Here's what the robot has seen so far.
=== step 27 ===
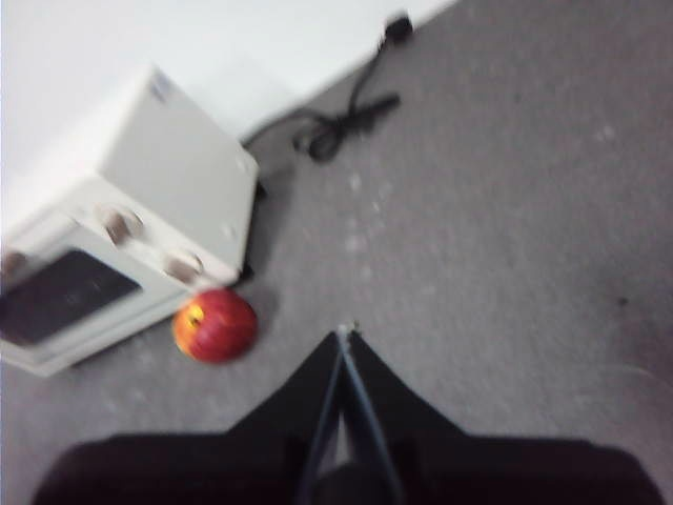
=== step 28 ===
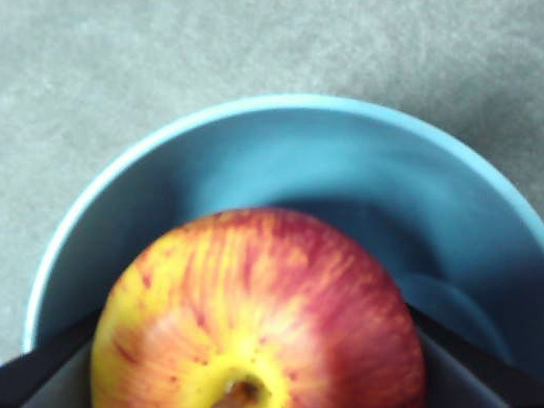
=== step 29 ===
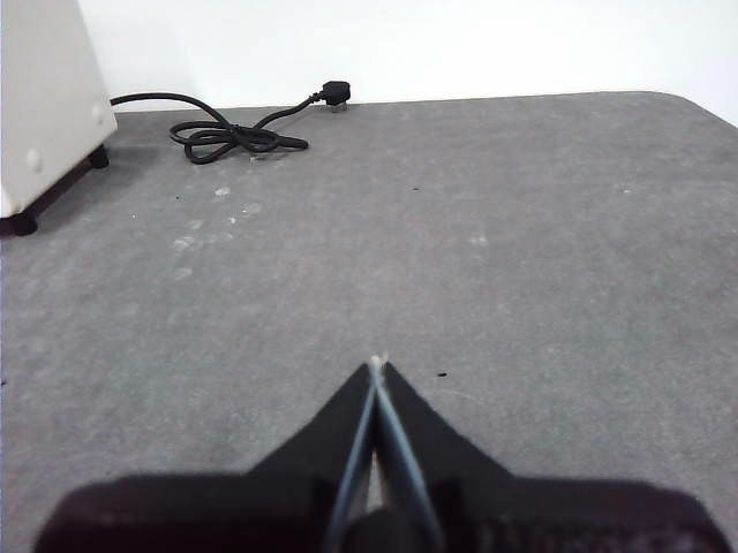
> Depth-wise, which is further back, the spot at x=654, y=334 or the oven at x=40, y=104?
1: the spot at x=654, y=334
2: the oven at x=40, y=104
2
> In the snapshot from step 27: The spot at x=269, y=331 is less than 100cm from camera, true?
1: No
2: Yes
2
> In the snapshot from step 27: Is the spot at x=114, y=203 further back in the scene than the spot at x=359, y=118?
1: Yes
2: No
2
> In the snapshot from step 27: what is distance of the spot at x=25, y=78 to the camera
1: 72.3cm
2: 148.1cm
1
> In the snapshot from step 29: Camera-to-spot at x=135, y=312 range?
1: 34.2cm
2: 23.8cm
1
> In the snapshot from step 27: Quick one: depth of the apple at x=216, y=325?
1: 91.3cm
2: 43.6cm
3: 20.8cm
2
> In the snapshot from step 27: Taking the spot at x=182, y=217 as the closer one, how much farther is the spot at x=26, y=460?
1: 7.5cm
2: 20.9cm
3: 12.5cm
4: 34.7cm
3
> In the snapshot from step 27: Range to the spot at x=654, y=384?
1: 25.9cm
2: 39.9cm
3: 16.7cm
1
